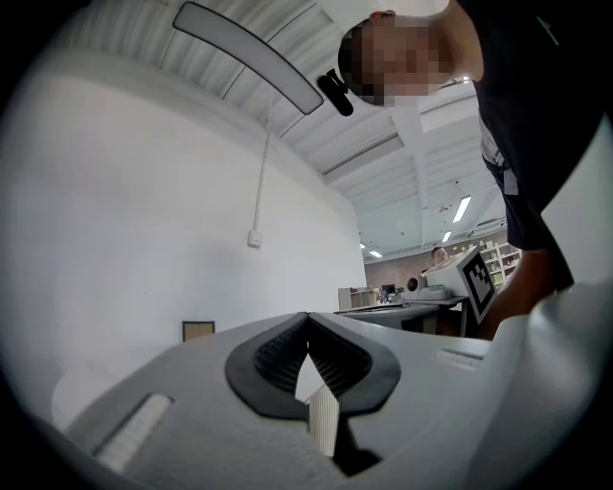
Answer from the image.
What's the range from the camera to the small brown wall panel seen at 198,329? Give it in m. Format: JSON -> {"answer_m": 0.53}
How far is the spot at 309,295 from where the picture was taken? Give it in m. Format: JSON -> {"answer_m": 1.22}
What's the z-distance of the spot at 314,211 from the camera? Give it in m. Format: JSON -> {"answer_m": 1.67}
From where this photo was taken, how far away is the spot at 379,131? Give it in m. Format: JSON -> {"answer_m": 1.47}
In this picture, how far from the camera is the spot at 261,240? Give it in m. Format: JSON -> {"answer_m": 0.97}
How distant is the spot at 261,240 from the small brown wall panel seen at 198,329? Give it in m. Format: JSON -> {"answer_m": 0.65}
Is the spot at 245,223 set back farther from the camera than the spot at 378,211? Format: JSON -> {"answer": false}
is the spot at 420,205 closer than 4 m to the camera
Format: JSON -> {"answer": true}
